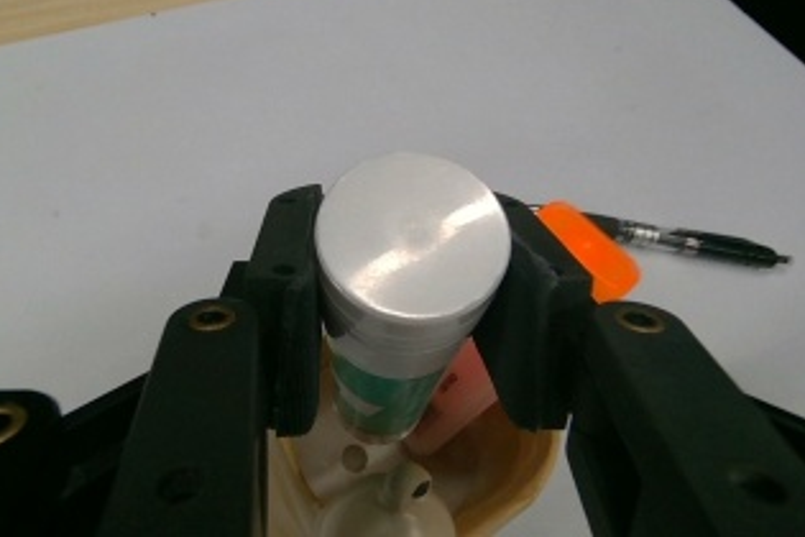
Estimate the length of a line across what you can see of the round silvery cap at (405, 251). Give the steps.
True size: about 3.0 cm
Endpoints: (318, 251), (507, 251)
Apparent size = 507 - 318 = 189 px
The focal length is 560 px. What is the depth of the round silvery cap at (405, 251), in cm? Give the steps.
Distance = focal length * true size / apparent size = 560 * 3.0 / 189 = 8.9 cm
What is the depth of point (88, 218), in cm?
24.1
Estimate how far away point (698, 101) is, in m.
0.346
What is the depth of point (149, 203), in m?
0.249
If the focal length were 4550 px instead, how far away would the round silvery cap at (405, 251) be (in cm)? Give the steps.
Distance = focal length * true size / apparent size = 4550 * 3.0 / 189 = 72.2 cm
